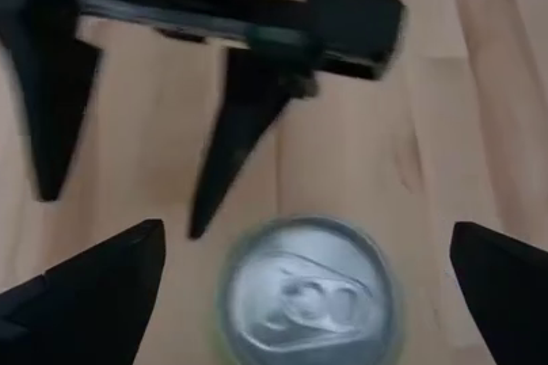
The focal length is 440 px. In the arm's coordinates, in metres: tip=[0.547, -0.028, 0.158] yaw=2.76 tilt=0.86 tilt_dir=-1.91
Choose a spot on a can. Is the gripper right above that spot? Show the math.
Can: at (309, 305)
Where the gripper would land: (306, 332)
Error right in the image ≈ 0.002 m
Error up in the image ≈ 0.014 m
Image right, in the arm's axes = (cos(yaw), sin(yaw)) = (cos(2.76), sin(2.76)) = (-0.928, 0.372)
Image up, in the arm's axes = (-sin(yaw), cos(yaw)) = (-0.372, -0.928)
Move = error right * image right + error up * image up = 0.002 * (-0.928, 0.372) + 0.014 * (-0.372, -0.928) = (-0.007, -0.012) m
Target = tip + move = (0.547, -0.028) + (-0.007, -0.012) = (0.540, -0.040) m
Distance to move = sqrt((-0.007)^2 + (-0.012)^2) = 0.014 m
Lined up (within 0.02 m)? 0.014 < 0.02, so yes
